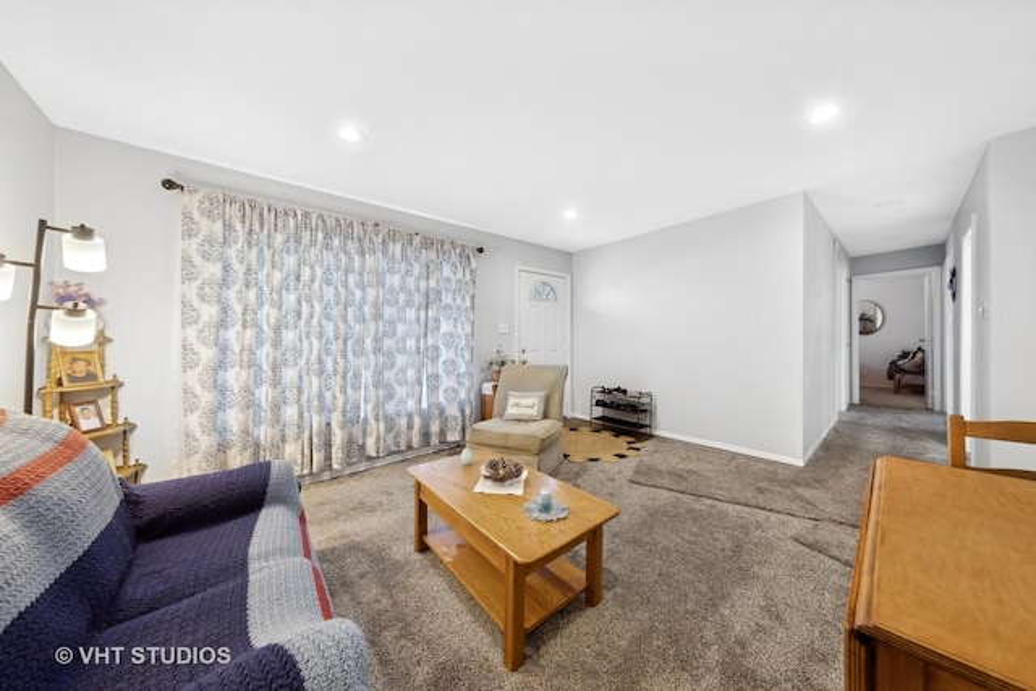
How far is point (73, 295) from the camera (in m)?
2.078
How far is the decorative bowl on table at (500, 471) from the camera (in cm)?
182.2
